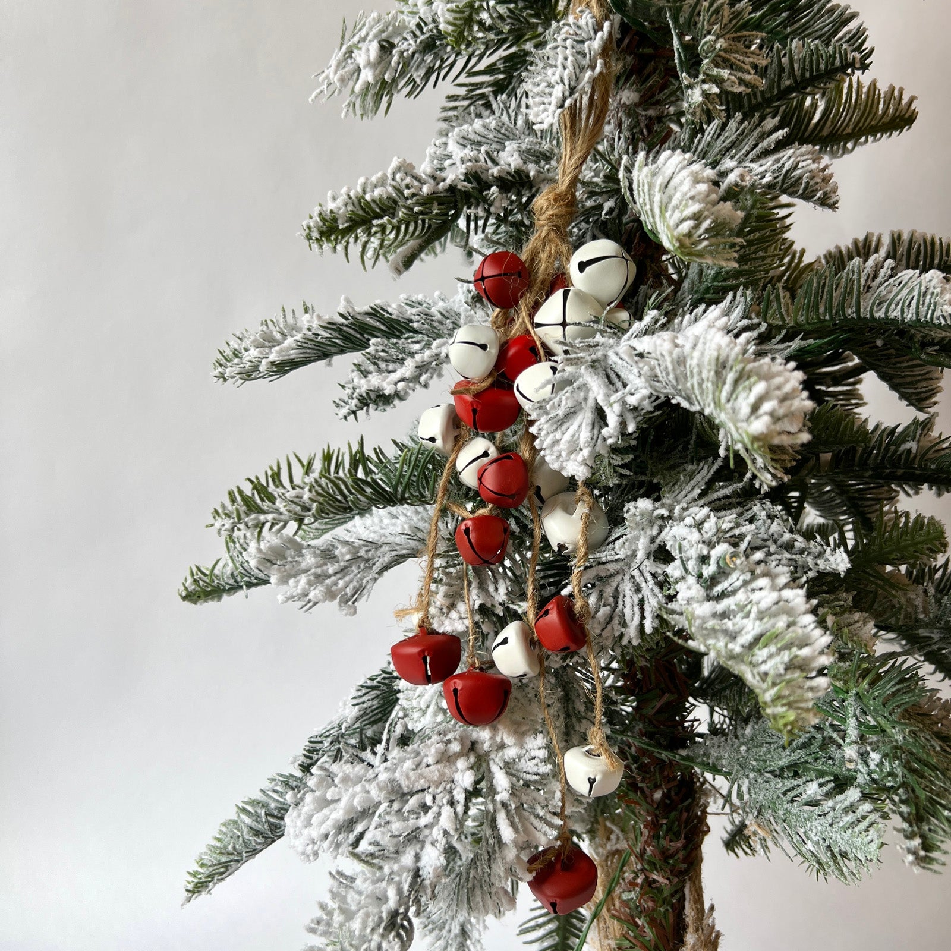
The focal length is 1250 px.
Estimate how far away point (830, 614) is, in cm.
52.5
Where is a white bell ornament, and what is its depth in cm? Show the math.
Position in the image: (602, 270)
Edges: (578, 249), (625, 290)
Apparent size = √((625 − 578)² + (290 − 249)²) = 62 px
Real size ≈ 2.8 cm
Depth = focal length × real size / apparent size = 1250 × 2.8 / 62 = 56.5 cm
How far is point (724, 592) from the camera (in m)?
0.487
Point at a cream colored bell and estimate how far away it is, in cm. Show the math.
Position in the image: (567, 318)
Edges: (540, 337), (597, 301)
Apparent size = √((597 − 540)² + (337 − 301)²) = 67 px
Real size ≈ 2.9 cm
Depth = focal length × real size / apparent size = 1250 × 2.9 / 67 = 54.1 cm
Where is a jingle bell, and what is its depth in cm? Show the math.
Position in the image: (426, 657)
Edges: (393, 663), (461, 651)
Apparent size = √((461 − 393)² + (663 − 651)²) = 69 px
Real size ≈ 3.1 cm
Depth = focal length × real size / apparent size = 1250 × 3.1 / 69 = 56.2 cm
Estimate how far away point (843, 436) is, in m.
0.562
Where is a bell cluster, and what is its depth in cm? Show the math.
Position in the image: (510, 482)
Edges: (524, 264), (553, 910)
Apparent size = √((553 − 524)² + (910 − 264)²) = 647 px
Real size ≈ 29.0 cm
Depth = focal length × real size / apparent size = 1250 × 29.0 / 647 = 56.0 cm
